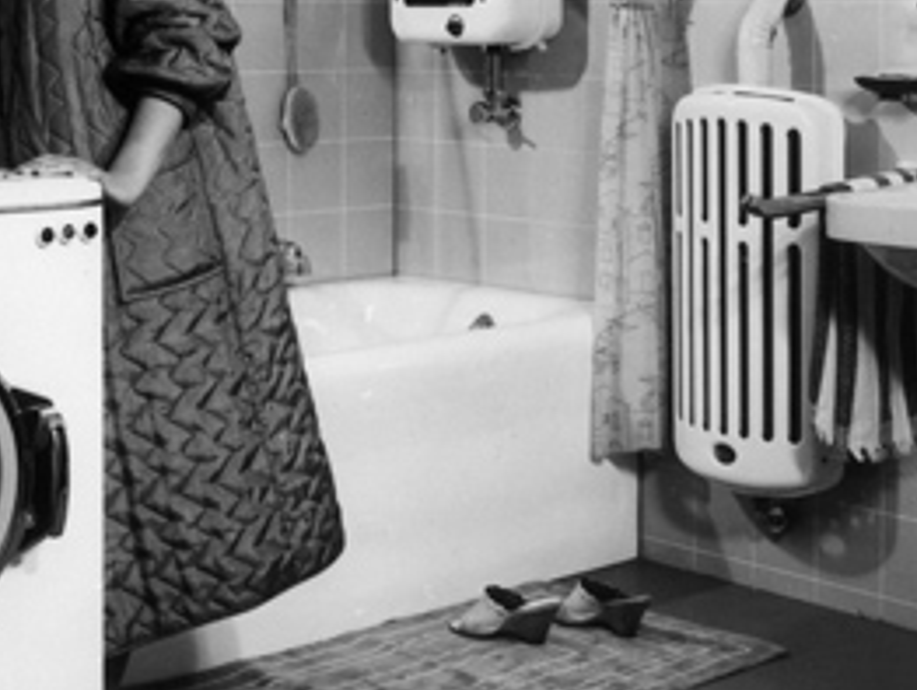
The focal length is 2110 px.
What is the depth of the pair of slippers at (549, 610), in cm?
371.5
